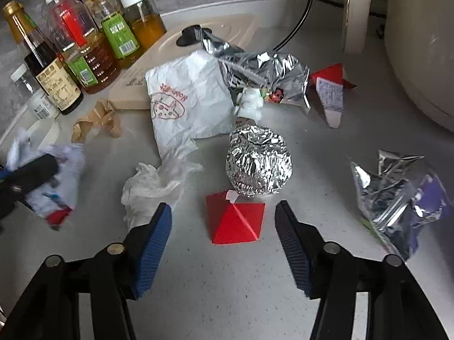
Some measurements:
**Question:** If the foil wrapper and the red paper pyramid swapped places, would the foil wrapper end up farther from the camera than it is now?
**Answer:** yes

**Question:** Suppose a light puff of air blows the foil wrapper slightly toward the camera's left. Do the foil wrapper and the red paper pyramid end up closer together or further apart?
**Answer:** closer together

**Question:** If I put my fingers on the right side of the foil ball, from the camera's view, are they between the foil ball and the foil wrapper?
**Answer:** yes

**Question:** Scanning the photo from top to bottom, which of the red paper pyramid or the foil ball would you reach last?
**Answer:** the red paper pyramid

